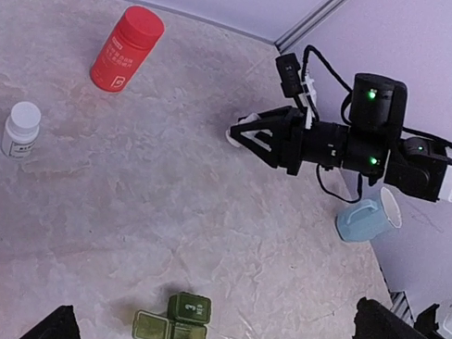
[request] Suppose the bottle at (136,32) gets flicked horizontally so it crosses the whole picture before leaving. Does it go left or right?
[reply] right
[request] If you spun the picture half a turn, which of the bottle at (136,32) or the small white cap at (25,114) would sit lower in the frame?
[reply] the bottle
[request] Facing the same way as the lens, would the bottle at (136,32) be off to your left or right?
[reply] left
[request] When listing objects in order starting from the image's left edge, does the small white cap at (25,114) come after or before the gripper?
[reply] before
